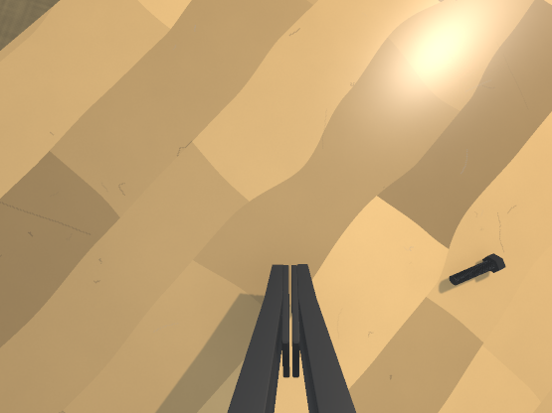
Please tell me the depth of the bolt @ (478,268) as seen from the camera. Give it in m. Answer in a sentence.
Relative to the camera, the bolt @ (478,268) sits at a depth of 0.123 m.
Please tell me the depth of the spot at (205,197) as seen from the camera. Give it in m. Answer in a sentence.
Relative to the camera, the spot at (205,197) sits at a depth of 0.124 m.
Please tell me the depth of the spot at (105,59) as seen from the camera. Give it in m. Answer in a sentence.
Relative to the camera, the spot at (105,59) sits at a depth of 0.127 m.
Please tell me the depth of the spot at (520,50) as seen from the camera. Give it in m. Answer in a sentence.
Relative to the camera, the spot at (520,50) sits at a depth of 0.142 m.
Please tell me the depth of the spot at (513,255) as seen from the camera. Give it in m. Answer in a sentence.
Relative to the camera, the spot at (513,255) sits at a depth of 0.130 m.
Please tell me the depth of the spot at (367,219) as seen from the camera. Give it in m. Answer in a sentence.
Relative to the camera, the spot at (367,219) sits at a depth of 0.128 m.
